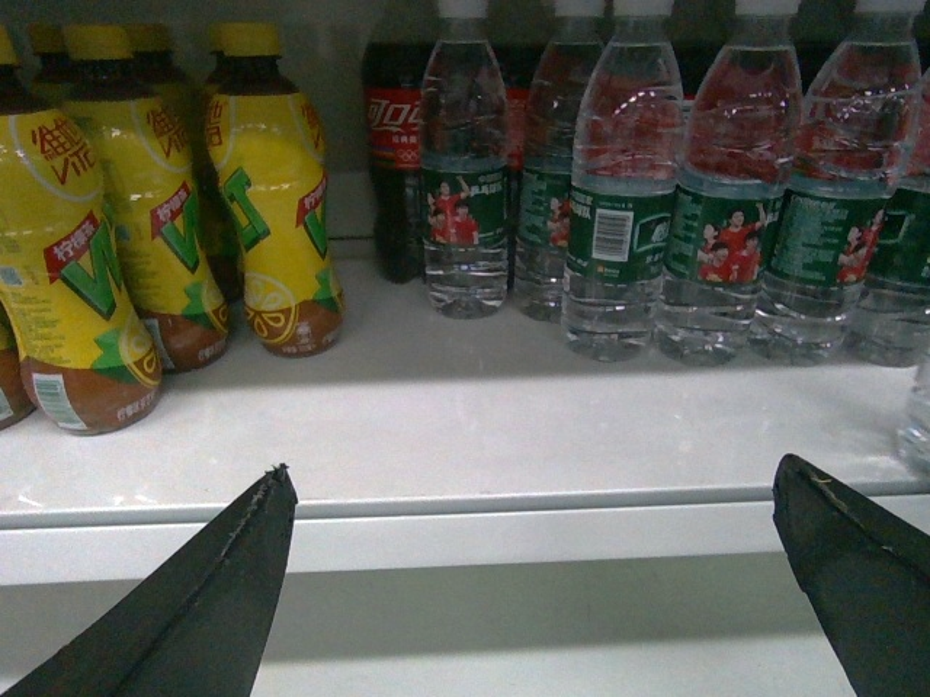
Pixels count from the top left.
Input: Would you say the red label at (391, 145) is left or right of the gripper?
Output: left
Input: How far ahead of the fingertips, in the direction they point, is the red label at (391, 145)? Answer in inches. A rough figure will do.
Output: about 16 inches
